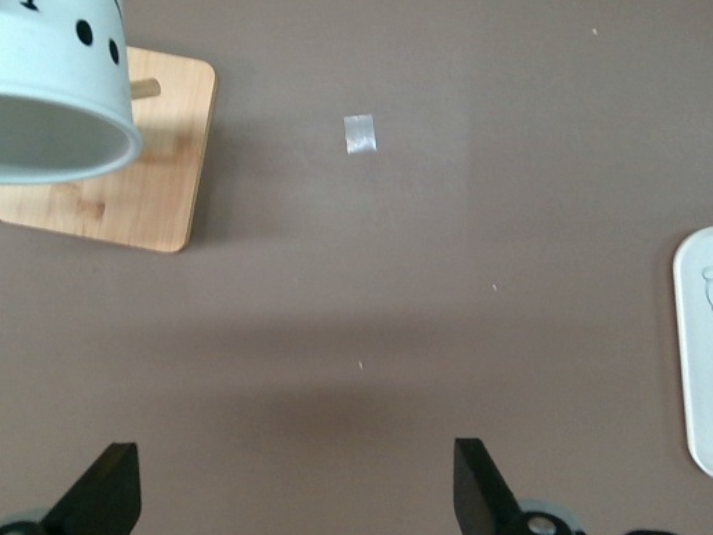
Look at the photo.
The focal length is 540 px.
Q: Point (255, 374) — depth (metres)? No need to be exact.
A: Around 0.45 m.
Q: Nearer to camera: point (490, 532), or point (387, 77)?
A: Point (490, 532).
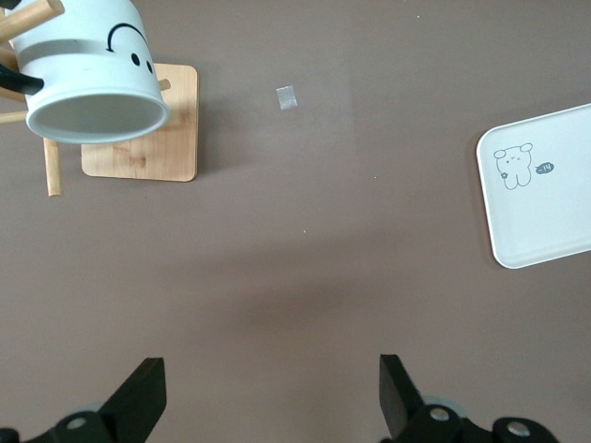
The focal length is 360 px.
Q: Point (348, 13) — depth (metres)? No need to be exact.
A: Around 0.51 m.
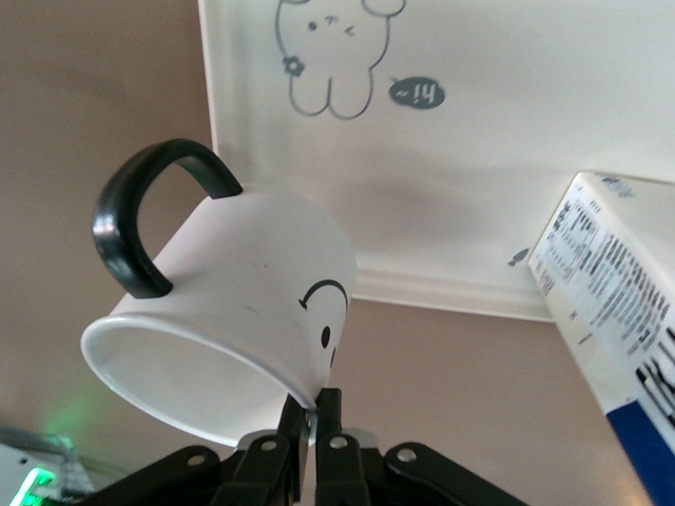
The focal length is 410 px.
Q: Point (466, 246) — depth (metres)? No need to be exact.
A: Around 0.27 m.
